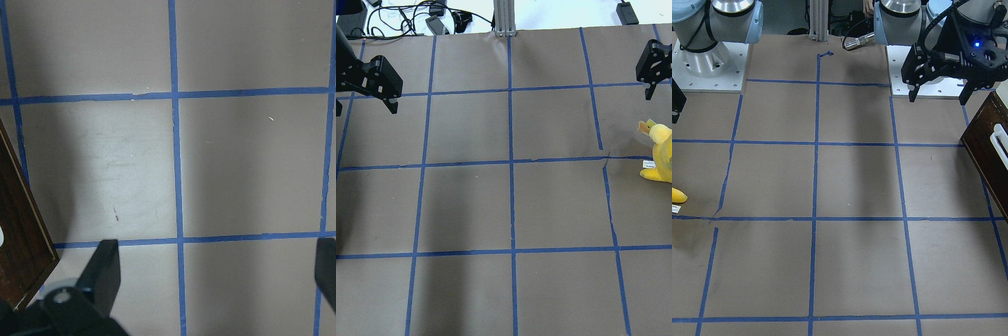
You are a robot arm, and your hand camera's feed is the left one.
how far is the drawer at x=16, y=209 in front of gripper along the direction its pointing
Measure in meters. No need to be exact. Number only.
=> 0.28
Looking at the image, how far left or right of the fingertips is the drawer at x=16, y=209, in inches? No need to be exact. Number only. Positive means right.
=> -10
